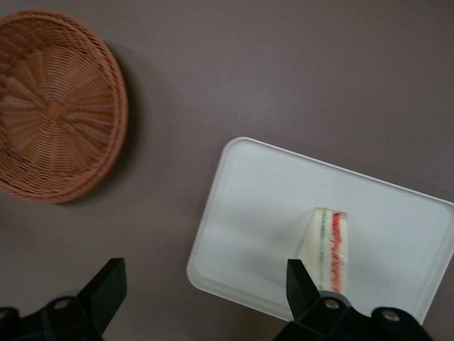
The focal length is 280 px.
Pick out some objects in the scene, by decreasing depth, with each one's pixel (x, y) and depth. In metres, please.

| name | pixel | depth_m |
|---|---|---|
| brown wicker basket | [64, 109] | 0.459 |
| white tray | [262, 199] | 0.444 |
| wrapped sandwich | [323, 251] | 0.411 |

